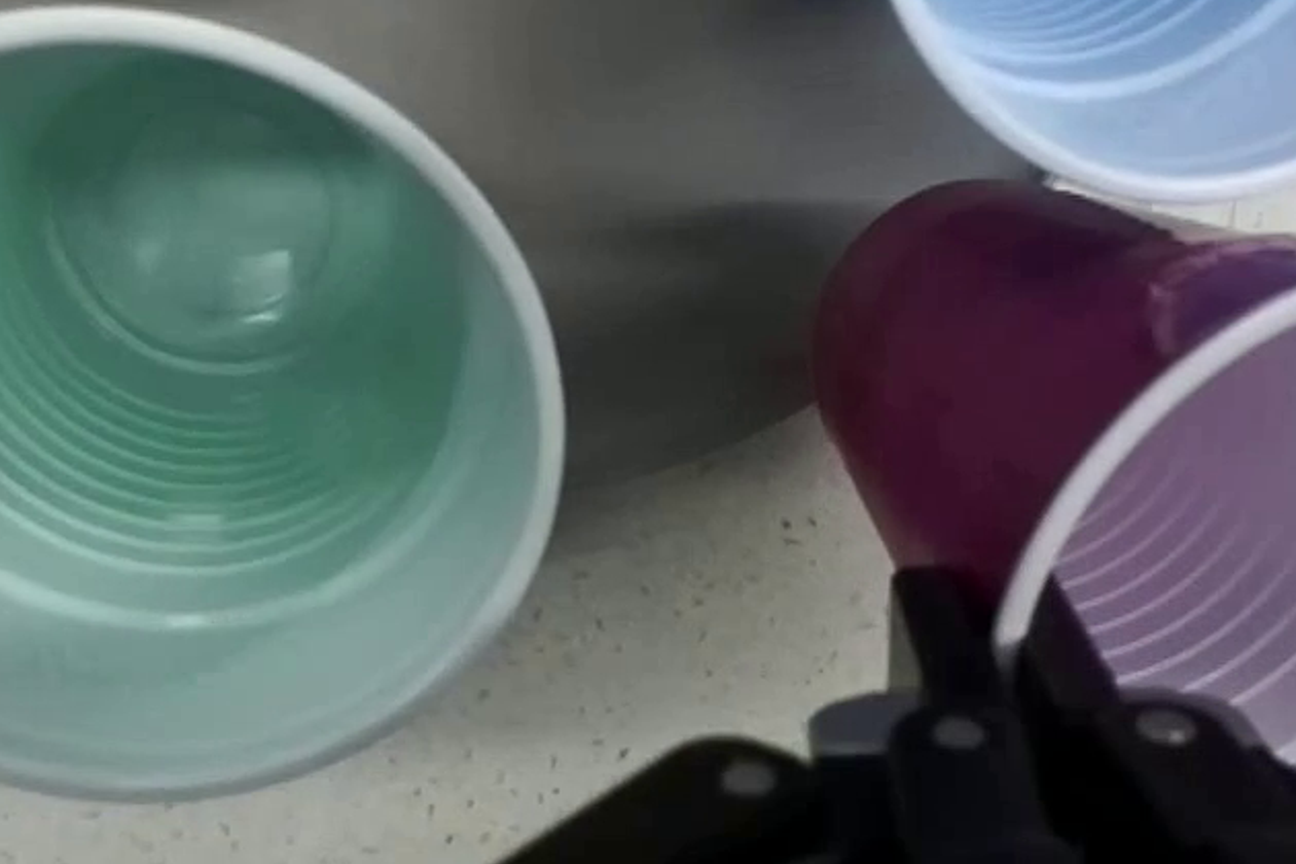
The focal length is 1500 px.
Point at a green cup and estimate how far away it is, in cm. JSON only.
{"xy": [120, 393], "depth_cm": 25.7}
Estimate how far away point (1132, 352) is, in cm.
15.7
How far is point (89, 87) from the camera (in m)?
0.255
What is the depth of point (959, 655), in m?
0.143
